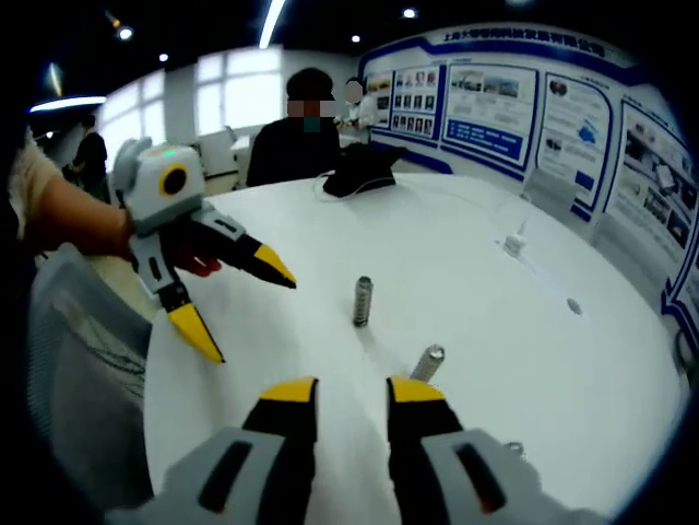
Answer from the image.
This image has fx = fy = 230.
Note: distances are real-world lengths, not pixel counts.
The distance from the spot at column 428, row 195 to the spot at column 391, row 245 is 32.0 centimetres.
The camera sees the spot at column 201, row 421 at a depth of 12.9 centimetres.
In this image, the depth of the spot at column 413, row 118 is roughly 264.8 centimetres.
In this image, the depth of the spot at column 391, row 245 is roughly 36.0 centimetres.
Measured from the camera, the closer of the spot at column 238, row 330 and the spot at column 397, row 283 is the spot at column 238, row 330.
